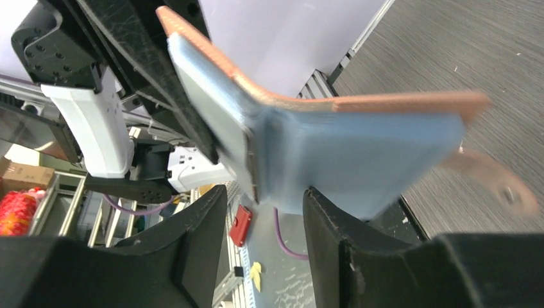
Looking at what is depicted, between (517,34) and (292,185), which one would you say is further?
(517,34)

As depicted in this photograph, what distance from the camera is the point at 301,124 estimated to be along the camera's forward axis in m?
0.103

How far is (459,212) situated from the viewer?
33.8 centimetres

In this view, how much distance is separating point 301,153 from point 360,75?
50.0 cm

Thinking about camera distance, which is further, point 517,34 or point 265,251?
point 265,251

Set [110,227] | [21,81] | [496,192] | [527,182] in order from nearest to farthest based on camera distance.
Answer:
1. [527,182]
2. [496,192]
3. [21,81]
4. [110,227]

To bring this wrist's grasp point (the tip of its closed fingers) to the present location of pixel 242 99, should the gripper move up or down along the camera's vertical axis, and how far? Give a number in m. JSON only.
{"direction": "up", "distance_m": 0.039}

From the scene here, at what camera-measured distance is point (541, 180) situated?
0.280 metres

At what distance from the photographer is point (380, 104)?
0.108 metres

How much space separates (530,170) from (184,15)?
36.1cm

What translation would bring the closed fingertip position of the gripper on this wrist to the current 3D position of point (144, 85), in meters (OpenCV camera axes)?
(-0.078, -0.065, 0.029)

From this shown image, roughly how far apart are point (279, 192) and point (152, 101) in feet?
0.364

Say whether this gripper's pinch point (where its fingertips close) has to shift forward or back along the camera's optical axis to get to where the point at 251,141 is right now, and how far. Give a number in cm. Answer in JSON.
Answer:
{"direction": "back", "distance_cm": 3.9}

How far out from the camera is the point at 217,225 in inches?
4.75

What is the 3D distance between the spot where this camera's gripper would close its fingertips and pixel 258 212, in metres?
0.646

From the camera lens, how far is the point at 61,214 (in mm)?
3475

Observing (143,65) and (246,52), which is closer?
(143,65)

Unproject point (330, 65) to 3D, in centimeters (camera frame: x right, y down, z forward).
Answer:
(15.6, -23.2, 70.2)

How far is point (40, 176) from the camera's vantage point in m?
3.380

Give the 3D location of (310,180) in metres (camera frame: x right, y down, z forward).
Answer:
(0.020, 0.011, 0.135)

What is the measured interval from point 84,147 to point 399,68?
1.626ft

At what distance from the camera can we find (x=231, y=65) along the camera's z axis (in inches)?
4.22

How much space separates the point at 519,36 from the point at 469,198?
0.201 meters

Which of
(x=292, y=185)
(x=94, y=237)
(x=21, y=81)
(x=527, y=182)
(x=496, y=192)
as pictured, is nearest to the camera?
(x=292, y=185)

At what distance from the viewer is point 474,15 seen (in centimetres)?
38.1

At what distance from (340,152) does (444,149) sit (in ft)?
0.143

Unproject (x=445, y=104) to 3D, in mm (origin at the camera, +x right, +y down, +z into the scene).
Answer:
(71, -21, 111)
